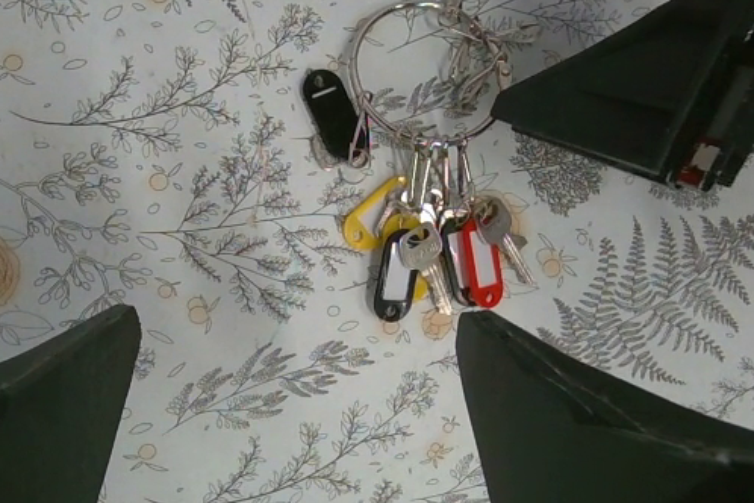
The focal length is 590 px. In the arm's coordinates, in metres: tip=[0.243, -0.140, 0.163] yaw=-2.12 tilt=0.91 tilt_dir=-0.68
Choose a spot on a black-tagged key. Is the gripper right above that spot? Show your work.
Black-tagged key: pixel (324, 91)
Going straight down, the gripper lands at: (250, 291)
Error right in the image ≈ 0.036 m
Error up in the image ≈ 0.103 m
Image right, in the arm's axes = (cos(yaw), sin(yaw)) = (cos(-2.12), sin(-2.12)) = (-0.522, -0.853)
Image up, in the arm's axes = (-sin(yaw), cos(yaw)) = (0.853, -0.522)
Move = error right × image right + error up × image up = 0.036 × (-0.522, -0.853) + 0.103 × (0.853, -0.522) = (0.069, -0.084) m
Goal = tip + move = (0.243, -0.140) + (0.069, -0.084) = (0.312, -0.224) m
Distance to move = √(0.069² + (-0.084)²) = 0.109 m
Lined up (within 0.02 m)? 0.109 ≥ 0.02, so no
